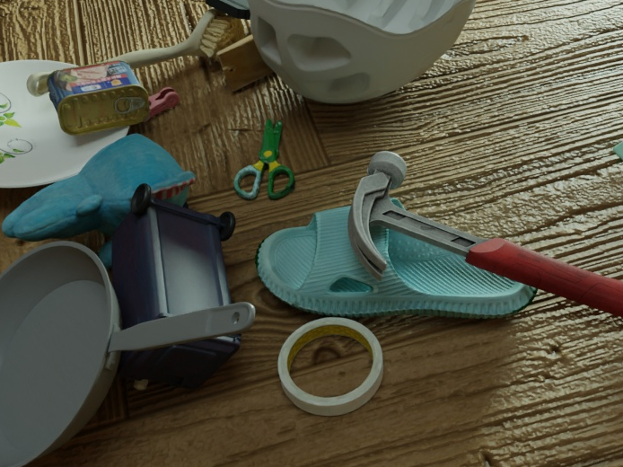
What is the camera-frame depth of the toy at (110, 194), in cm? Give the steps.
Opposite edges: (5, 235), (176, 161)
Real size across the line of sight: about 18.4 cm
Size in pixels = sqrt((176 - 5)^2 + (235 - 161)^2) = 186 px
Focal length: about 820 px
Distance = focal length * real size / size in pixels = 820 * 18.4 / 186 = 81.1 cm
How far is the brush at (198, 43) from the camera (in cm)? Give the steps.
Opposite edges: (35, 96), (241, 21)
Real size across the line of sight: about 26.6 cm
Size in pixels = sqrt((241 - 35)^2 + (96 - 21)^2) = 219 px
Distance = focal length * real size / size in pixels = 820 * 26.6 / 219 = 99.6 cm
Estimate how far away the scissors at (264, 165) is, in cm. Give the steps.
Opposite edges: (269, 119), (270, 199)
Real size across the line of sight: about 8.9 cm
Size in pixels = sqrt((270 - 269)^2 + (199 - 119)^2) = 80 px
Distance = focal length * real size / size in pixels = 820 * 8.9 / 80 = 91.2 cm
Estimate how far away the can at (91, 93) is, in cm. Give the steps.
Opposite edges: (53, 105), (145, 89)
Real size across the line of sight: about 10.6 cm
Size in pixels = sqrt((145 - 53)^2 + (105 - 89)^2) = 93 px
Distance = focal length * real size / size in pixels = 820 * 10.6 / 93 = 93.5 cm
